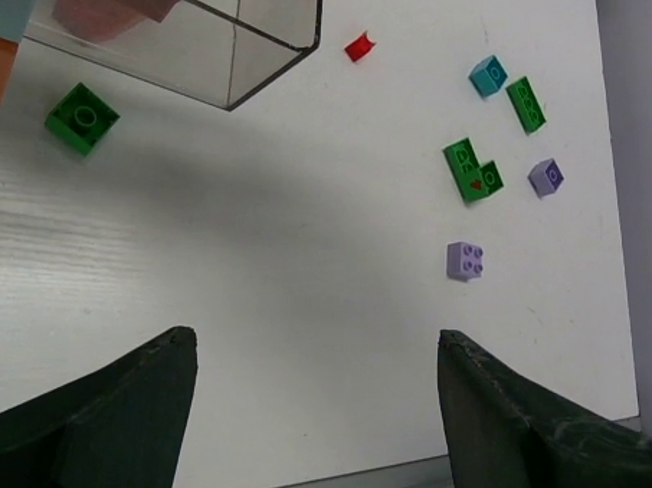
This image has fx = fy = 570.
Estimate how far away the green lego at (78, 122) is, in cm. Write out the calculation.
Actual size ≈ 3.6 cm
Opposite edges: (63, 140), (99, 98)
Size in the image = √((99 − 63)² + (140 − 98)²) = 55 px
Distance from the camera = focal length × actual size ÷ size in the image = 570 × 3.6 ÷ 55 = 37.3 cm
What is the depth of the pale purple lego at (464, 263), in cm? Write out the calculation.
Actual size ≈ 3.8 cm
Opposite edges: (464, 242), (464, 279)
Size in the image = 279 − 242 = 37 px
Distance from the camera = focal length × actual size ÷ size in the image = 570 × 3.8 ÷ 37 = 58.5 cm
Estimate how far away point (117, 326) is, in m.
0.378
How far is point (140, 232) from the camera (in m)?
0.395
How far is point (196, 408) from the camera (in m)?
0.404
